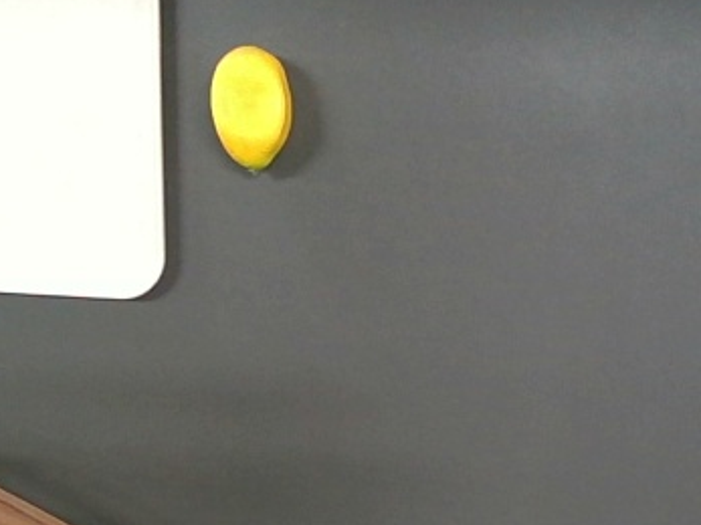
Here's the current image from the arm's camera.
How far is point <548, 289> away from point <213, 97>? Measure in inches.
Somewhere around 11.4 in.

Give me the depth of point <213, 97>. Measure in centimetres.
The depth is 58.5 cm.

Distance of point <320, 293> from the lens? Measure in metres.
Estimated at 0.627 m.

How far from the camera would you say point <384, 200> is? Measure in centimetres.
Its depth is about 61.2 cm.

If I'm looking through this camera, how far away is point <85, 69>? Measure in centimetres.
I'd say 62.9 cm.

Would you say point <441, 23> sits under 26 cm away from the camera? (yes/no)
no

